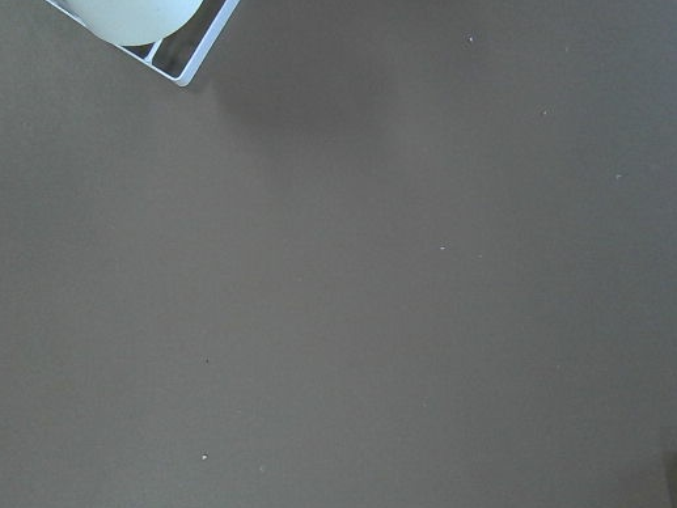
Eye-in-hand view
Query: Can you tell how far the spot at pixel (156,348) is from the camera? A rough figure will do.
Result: 40 centimeters
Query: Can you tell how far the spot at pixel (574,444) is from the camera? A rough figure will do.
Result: 37 centimeters
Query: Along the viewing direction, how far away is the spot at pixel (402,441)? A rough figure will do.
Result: 38 centimeters
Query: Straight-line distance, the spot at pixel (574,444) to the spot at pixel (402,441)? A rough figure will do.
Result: 10 centimeters
